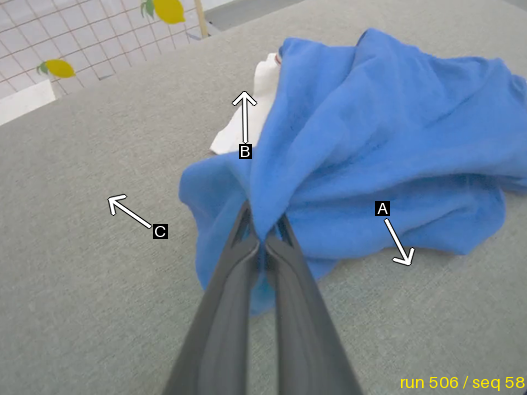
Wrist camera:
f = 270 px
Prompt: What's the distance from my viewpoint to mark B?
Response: Roughly 26.9 cm.

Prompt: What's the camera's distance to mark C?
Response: It's roughly 20.7 cm from the lens.

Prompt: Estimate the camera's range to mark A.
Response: Looks like 21.7 cm.

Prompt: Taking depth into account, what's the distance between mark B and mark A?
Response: Roughly 21.2 cm in a straight line.

